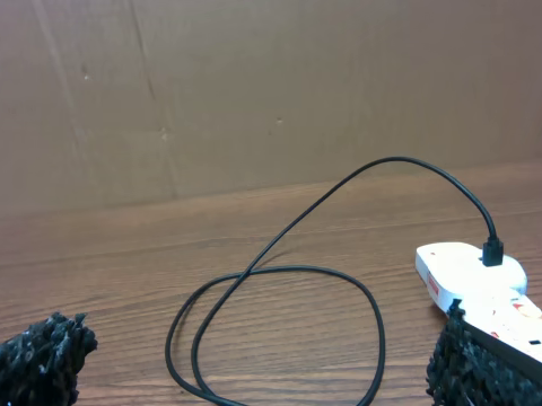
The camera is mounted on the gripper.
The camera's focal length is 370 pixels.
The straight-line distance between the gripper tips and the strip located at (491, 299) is 262 millimeters.
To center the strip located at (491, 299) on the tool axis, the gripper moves 177 millimeters right and 115 millimeters down.
